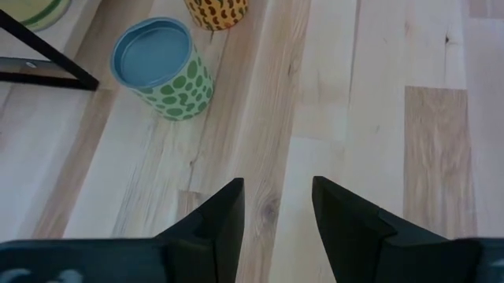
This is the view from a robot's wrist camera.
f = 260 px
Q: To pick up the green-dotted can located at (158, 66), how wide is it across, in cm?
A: 5.6 centimeters
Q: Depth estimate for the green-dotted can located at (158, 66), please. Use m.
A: 0.192 meters
